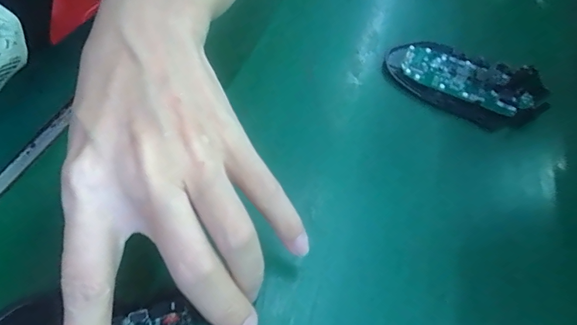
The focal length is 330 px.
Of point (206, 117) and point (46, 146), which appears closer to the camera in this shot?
point (206, 117)

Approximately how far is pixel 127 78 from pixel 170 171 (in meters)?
0.04

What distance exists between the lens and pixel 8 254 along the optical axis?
16.4 cm

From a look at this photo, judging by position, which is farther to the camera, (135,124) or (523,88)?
(523,88)

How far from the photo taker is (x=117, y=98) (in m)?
0.12

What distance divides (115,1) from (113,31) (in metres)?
0.02

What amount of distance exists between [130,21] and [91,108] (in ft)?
0.13

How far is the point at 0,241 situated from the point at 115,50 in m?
0.12

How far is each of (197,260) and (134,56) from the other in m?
0.08

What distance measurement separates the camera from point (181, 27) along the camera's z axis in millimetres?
141

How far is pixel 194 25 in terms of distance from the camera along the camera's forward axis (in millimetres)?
147

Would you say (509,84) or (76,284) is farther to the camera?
(509,84)

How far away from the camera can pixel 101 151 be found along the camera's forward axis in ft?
0.39

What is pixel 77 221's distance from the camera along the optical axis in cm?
11.7

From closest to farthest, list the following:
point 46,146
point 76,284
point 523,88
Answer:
point 76,284 < point 46,146 < point 523,88

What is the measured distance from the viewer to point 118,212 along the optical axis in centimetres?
12.1

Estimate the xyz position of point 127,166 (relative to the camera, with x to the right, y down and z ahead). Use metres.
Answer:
(-0.057, 0.001, 0.117)

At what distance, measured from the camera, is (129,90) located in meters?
0.13

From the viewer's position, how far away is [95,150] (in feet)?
0.39

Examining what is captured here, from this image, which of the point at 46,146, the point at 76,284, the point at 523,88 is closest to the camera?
the point at 76,284

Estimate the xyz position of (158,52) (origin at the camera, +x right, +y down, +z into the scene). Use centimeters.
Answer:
(-5.2, -4.4, 13.3)

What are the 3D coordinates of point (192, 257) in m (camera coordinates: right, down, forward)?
(-0.033, 0.032, 0.112)
